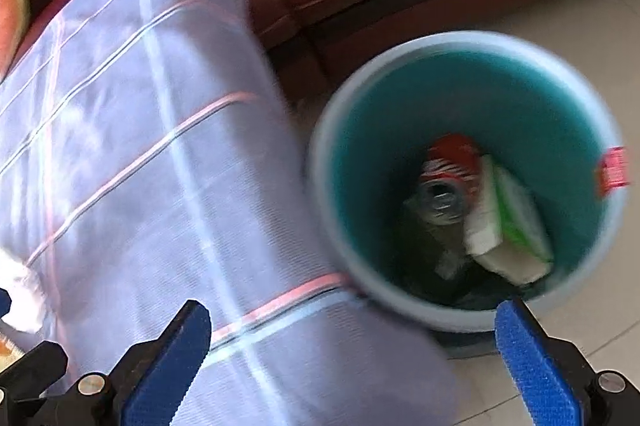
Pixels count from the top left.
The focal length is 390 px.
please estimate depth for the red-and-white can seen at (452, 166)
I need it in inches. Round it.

The depth is 15 in.

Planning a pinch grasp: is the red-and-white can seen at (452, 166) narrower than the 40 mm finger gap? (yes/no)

no

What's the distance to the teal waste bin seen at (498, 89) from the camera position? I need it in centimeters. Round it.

Around 33 cm.

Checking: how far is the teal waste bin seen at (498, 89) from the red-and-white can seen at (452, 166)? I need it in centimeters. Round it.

Estimated: 9 cm.

